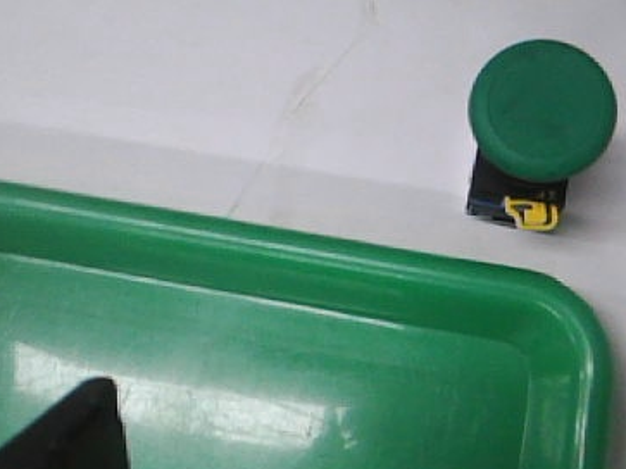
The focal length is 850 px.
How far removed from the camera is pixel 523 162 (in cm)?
22.0

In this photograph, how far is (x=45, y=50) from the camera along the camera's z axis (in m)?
0.326

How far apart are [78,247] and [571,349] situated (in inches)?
6.49

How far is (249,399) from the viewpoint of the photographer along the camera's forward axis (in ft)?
0.948

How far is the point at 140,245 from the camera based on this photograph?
0.929 feet

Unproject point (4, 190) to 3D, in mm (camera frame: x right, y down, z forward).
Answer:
(-100, -15, 284)

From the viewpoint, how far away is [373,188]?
29.9 centimetres

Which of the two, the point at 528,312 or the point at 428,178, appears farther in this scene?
the point at 428,178

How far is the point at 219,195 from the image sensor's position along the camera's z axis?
30.5 centimetres

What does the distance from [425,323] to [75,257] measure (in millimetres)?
122

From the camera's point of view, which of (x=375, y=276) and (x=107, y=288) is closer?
(x=375, y=276)

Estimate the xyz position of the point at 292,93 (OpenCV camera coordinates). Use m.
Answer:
(-0.008, -0.052, 0.311)

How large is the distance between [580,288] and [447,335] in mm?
48

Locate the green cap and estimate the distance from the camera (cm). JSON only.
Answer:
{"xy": [544, 107], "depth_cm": 22.2}

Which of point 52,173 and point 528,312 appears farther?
point 52,173

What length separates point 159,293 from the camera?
0.300 meters

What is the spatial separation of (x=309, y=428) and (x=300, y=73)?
0.127m

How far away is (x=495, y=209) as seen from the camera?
0.265 m
